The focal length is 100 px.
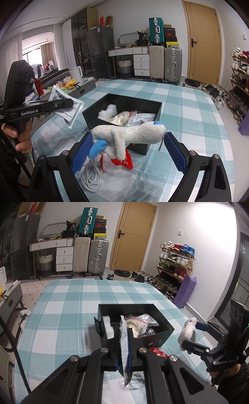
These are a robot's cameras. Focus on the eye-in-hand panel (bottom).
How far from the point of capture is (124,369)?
2.70 inches

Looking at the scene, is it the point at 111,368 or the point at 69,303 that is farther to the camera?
the point at 69,303

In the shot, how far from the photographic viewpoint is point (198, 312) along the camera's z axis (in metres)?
1.250

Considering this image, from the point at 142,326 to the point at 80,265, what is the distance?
177.1 cm

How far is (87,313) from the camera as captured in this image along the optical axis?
308 millimetres

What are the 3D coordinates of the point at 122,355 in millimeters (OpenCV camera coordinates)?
(-1, 44, 76)

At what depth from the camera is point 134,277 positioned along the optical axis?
202.0cm

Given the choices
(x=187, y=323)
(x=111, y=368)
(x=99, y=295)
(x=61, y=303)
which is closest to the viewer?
(x=111, y=368)

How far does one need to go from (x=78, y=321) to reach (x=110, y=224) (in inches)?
89.28

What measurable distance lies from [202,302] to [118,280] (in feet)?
4.367

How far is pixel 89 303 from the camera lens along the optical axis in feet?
1.164

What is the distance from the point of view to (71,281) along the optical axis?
1.563 feet

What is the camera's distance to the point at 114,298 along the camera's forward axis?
0.426 meters

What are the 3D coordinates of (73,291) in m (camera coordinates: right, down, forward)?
(-0.231, -0.055, 0.404)

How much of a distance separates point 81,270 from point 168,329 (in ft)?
6.018

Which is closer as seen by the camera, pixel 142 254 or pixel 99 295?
pixel 99 295

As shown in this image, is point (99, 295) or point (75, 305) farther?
point (99, 295)

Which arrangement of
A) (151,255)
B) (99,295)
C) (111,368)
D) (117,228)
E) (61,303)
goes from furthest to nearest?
(151,255) → (117,228) → (99,295) → (61,303) → (111,368)

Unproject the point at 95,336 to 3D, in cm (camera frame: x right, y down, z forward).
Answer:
(-7.7, 8.8, 24.0)

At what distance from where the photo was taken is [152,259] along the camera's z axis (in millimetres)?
2242

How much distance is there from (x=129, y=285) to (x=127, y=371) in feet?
1.765

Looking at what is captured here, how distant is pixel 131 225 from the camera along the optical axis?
5.936ft

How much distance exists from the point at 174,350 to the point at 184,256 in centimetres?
153.3
